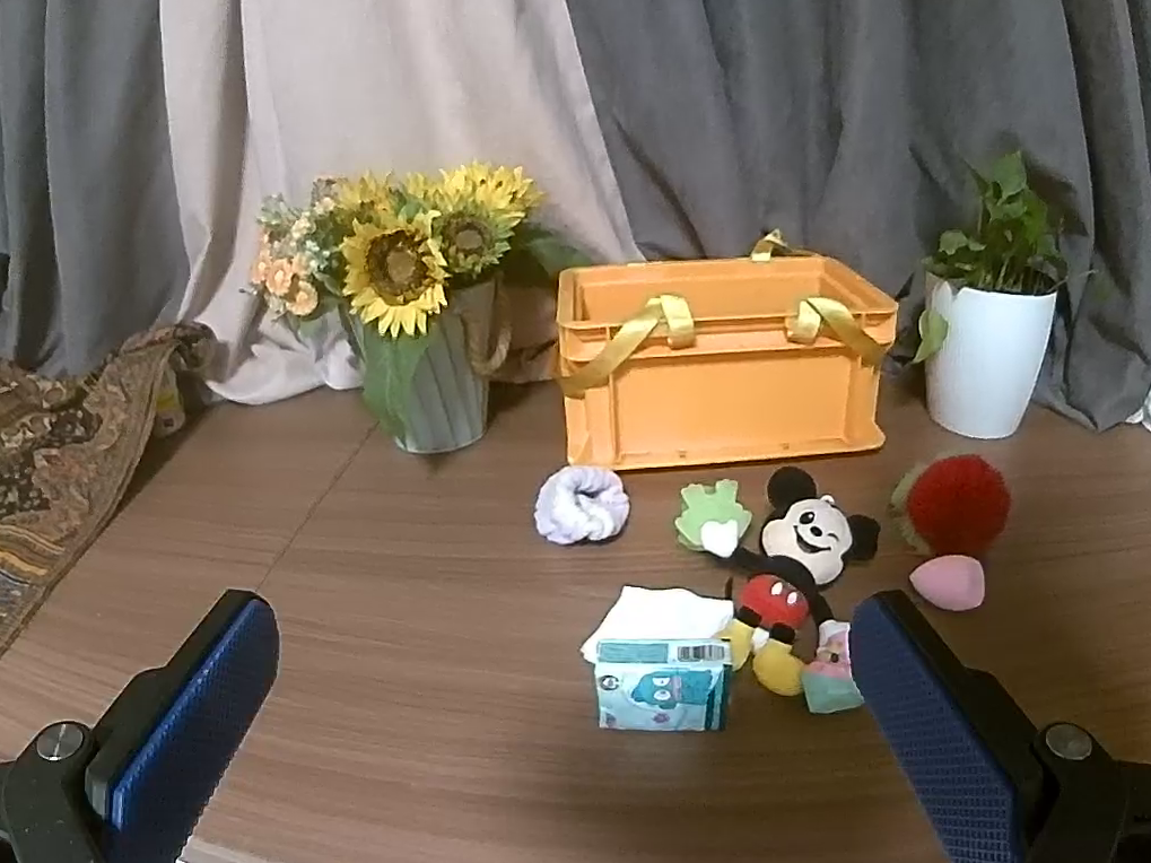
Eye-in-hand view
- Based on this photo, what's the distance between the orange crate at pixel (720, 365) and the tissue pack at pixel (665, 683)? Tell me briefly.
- Roughly 298 mm.
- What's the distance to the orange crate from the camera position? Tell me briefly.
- 563 mm from the camera.
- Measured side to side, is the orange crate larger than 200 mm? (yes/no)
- yes
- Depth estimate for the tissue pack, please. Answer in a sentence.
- That's 333 mm.
